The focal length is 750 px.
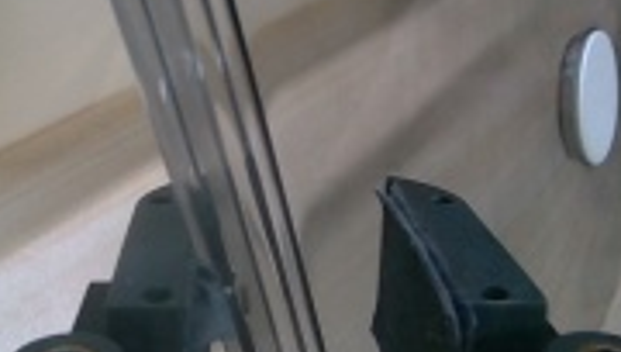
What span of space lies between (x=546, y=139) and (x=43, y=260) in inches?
5.70

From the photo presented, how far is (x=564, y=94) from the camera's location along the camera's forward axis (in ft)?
0.77

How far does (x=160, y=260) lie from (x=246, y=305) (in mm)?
11

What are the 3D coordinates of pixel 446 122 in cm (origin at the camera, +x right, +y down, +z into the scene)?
(3.3, -1.3, 19.1)

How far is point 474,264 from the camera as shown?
8.3 cm

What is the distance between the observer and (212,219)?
0.263 feet

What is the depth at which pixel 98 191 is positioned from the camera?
20.6 cm

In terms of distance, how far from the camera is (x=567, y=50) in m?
0.24

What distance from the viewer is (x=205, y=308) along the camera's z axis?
83 mm

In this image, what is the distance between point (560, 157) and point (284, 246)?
6.52 inches

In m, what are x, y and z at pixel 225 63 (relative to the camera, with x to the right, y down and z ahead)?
(-0.009, -0.011, 0.077)

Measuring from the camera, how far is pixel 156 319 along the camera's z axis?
7.5 cm

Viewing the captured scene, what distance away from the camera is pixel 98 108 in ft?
0.74

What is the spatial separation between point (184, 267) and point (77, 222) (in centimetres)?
12.3

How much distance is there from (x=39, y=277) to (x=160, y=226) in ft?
0.34

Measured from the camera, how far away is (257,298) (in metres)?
0.08

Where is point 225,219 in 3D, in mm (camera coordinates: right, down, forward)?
(-9, 5, 80)
